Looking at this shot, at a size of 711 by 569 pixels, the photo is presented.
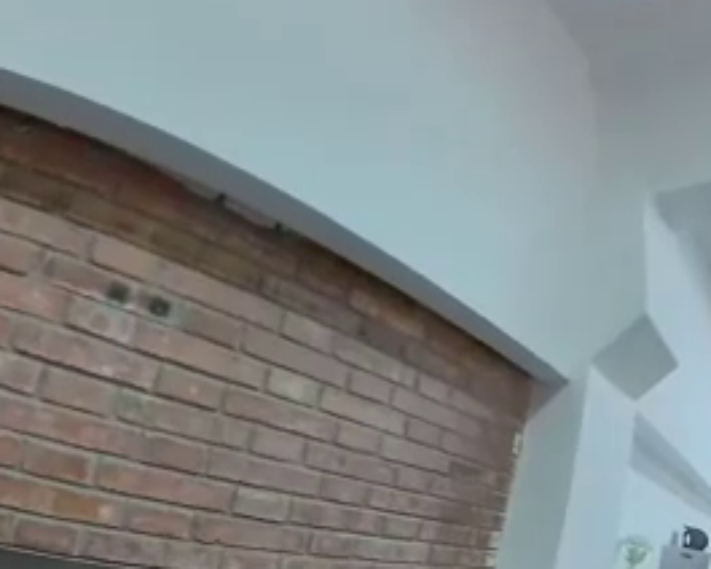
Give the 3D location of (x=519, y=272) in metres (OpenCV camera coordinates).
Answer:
(0.431, -0.047, 1.063)

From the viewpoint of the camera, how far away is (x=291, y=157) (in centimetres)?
75.0

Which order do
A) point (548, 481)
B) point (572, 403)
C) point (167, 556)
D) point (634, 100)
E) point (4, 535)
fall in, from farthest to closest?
point (634, 100) > point (572, 403) > point (548, 481) > point (167, 556) > point (4, 535)

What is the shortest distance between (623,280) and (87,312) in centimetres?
135.6

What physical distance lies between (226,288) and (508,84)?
1.089 metres

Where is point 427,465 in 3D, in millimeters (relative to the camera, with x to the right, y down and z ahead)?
(183, 440, 919)

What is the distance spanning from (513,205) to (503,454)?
2.375ft

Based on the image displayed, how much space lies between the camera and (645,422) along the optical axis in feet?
4.635

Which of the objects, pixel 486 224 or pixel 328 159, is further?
pixel 486 224

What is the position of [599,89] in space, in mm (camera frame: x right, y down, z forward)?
(1092, -974, 1774)

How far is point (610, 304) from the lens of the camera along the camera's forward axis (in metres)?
1.135

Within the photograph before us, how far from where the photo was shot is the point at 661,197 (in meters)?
1.312

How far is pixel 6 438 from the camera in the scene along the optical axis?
48.8 centimetres

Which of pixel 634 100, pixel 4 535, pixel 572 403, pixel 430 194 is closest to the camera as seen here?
pixel 4 535

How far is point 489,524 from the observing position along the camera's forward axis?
99.7cm

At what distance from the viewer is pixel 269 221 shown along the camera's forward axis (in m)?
0.841

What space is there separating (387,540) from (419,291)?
587 millimetres

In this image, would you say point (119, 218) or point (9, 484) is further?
point (119, 218)

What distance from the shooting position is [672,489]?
78.04 inches

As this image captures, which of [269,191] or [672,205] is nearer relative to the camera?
[269,191]

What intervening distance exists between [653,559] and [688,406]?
0.886 metres

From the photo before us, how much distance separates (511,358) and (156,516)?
0.968 metres

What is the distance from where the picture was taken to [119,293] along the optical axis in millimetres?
654
